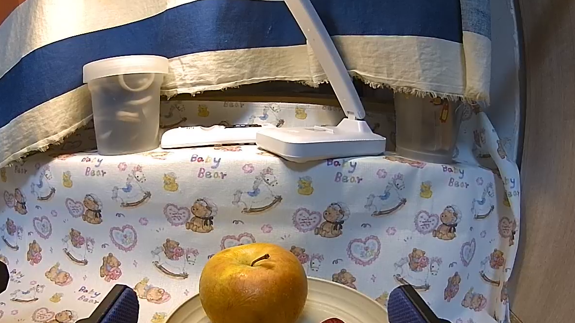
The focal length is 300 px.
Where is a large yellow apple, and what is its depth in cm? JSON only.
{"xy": [253, 291], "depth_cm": 20.2}
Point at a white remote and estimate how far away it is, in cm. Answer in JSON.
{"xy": [210, 137], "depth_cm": 33.3}
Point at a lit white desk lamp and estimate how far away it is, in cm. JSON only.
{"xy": [320, 141], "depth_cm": 26.9}
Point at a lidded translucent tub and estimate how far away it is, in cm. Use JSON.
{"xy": [125, 105], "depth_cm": 28.8}
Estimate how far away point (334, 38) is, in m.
0.27
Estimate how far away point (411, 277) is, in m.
0.28
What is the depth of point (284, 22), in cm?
34.1
